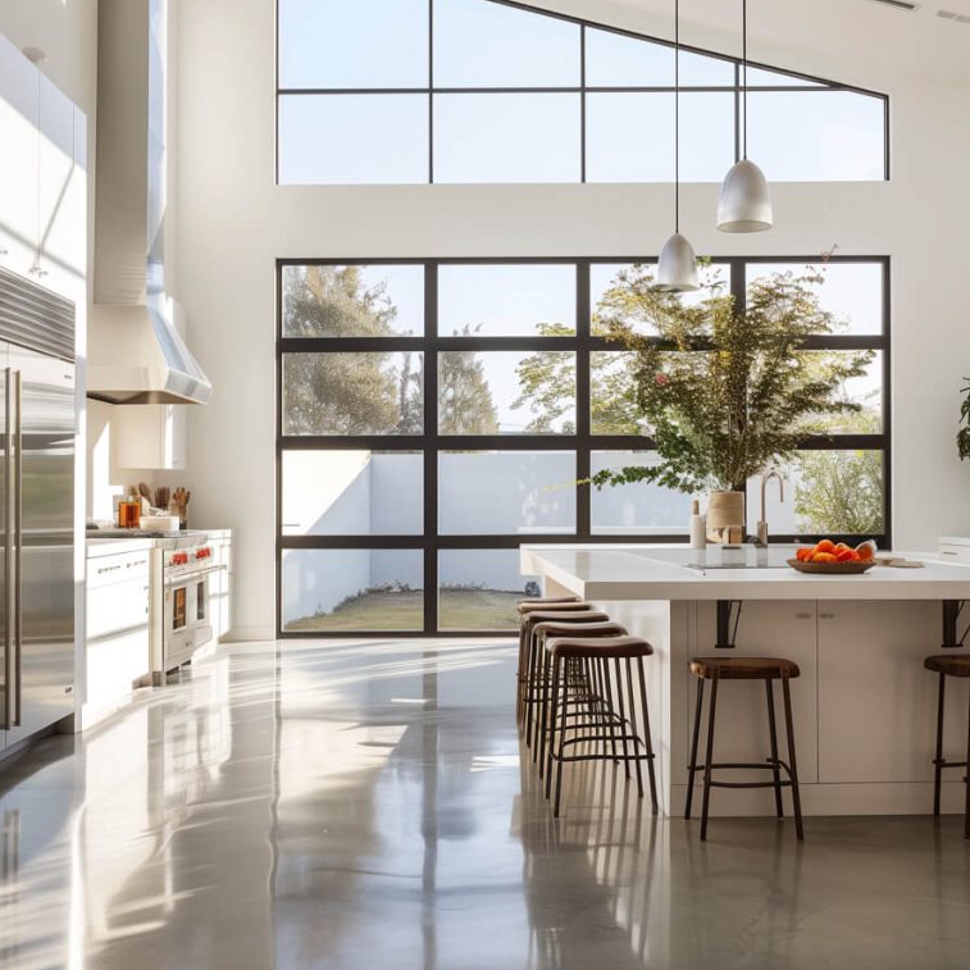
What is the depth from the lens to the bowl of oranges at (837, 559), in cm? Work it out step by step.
Edge pixels: (788, 560), (875, 563)
Actual size parallel to the image plane ≈ 31.2 cm
Apparent size = √((875 − 788)² + (563 − 560)²) = 87 px
Focal length ≈ 1280 px
Depth = focal length × actual size ÷ apparent size = 1280 × 31.2 ÷ 87 = 459.0 cm
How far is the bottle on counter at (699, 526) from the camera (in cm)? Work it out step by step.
Edge pixels: (696, 498), (698, 548)
Actual size parallel to the image plane ≈ 24.2 cm
Apparent size = √((698 − 696)² + (548 − 498)²) = 50 px
Depth = focal length × actual size ÷ apparent size = 1280 × 24.2 ÷ 50 = 619.5 cm
